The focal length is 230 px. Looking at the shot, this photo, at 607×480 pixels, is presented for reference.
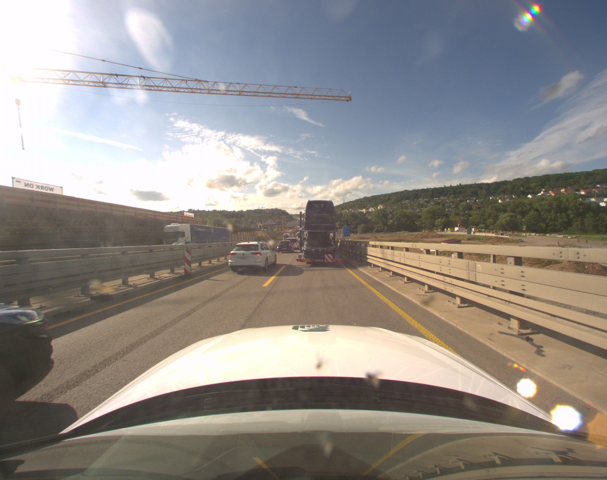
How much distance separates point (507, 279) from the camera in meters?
3.47

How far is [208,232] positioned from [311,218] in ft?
94.7

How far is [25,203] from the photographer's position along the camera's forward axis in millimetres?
17873

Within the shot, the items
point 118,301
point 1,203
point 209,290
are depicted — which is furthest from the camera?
point 1,203

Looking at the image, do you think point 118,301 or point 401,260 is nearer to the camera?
point 118,301

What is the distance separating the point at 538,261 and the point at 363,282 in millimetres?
47261

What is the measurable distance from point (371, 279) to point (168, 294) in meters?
6.70

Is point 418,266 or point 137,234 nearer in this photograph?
point 418,266

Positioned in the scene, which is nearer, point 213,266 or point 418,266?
point 418,266

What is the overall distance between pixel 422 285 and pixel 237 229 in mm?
69774

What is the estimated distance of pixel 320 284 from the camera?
7.65 m

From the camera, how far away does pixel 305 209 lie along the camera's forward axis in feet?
42.9

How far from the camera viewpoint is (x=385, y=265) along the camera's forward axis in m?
8.96

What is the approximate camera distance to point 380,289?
700cm

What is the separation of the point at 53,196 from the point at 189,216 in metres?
22.8

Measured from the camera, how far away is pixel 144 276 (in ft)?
31.0

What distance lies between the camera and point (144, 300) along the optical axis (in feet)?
19.6

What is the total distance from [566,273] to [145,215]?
38.0m

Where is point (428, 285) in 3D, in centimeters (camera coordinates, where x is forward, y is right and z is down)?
(620, 330, 126)

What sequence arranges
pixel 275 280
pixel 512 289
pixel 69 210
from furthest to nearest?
pixel 69 210 > pixel 275 280 > pixel 512 289

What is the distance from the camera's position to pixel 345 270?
36.6ft

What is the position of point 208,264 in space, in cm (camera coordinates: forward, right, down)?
(1412, -620, 156)

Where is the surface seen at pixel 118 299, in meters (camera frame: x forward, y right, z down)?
(6.13, -5.11, 1.61)
